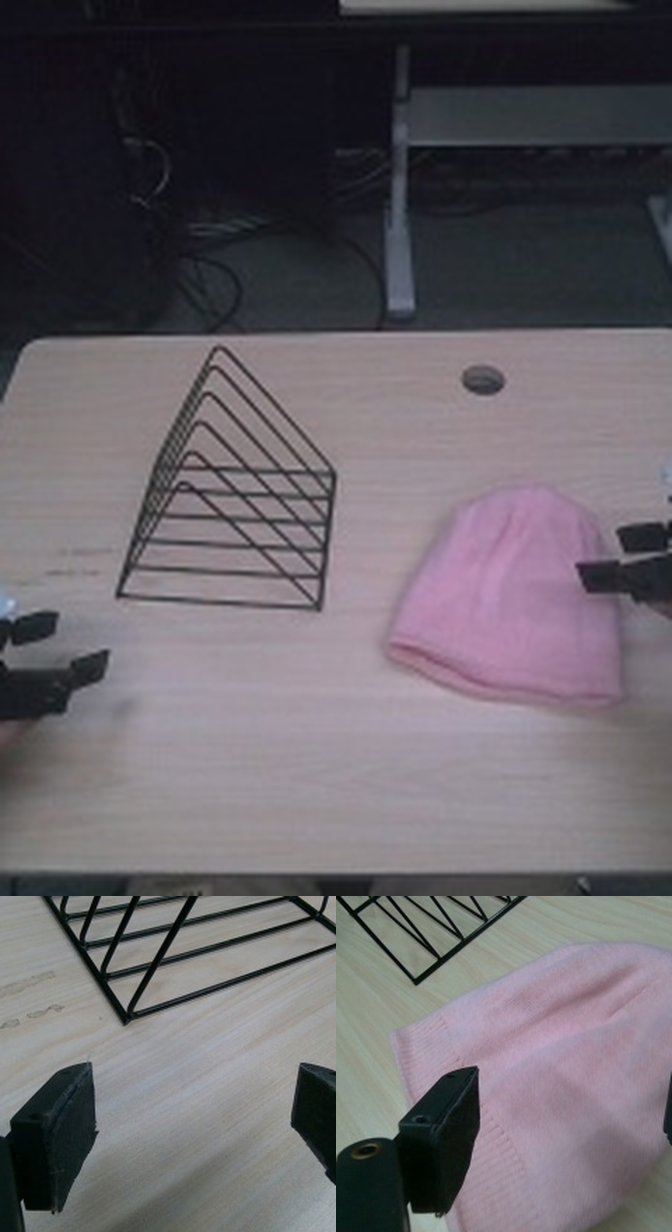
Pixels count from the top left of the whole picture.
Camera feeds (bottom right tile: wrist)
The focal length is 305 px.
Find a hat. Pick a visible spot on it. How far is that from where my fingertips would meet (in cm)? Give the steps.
Where the fingertips would meet: pixel (566, 1087), depth ≈ 11.2 cm
Hat: pixel (576, 1070), depth ≈ 17.6 cm
Forward = object depth − fingertip depth = 17.6 − 11.2 = 6.4 cm
Right of the fingertips ≈ 1.1 cm
Down from the fingertips ≈ -0.5 cm
Total distance = √(forward² + right² + down²) = √(6.4² + 1.1² + (-0.5)²) = 6.5 cm
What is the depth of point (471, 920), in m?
0.314
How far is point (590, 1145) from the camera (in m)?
0.160
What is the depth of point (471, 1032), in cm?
21.8
